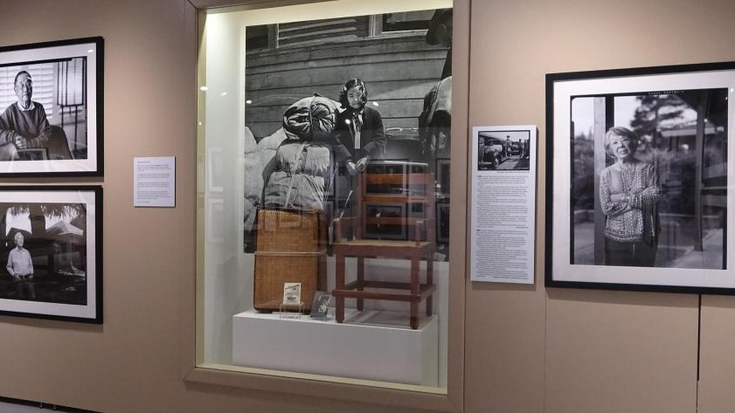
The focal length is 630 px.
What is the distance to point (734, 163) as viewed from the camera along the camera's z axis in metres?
2.98

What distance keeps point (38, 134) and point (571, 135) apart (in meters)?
3.46

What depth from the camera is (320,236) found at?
12.4 ft

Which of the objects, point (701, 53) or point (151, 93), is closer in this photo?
point (701, 53)

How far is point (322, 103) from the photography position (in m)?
3.78

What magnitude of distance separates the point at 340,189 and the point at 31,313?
2.40 metres

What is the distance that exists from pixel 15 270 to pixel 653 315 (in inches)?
161

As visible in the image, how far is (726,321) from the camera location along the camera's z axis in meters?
3.03

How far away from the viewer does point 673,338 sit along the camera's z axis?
309 cm

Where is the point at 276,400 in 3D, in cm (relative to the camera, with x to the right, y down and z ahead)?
(-54, 116, 374)

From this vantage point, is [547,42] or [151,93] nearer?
[547,42]

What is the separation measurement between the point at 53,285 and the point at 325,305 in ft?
6.49

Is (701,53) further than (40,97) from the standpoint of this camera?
No

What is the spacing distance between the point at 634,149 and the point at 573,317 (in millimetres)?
886

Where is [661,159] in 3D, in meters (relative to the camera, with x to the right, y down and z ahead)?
(1.42, -0.23, 3.08)

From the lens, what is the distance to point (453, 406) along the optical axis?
3386mm

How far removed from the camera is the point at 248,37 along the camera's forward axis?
3919mm

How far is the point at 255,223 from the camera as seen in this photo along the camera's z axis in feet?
12.9

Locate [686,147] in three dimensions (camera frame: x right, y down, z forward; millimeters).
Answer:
(1516, -278, 3042)

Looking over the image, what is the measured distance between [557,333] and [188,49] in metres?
2.73

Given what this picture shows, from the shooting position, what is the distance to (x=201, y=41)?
3.89 meters
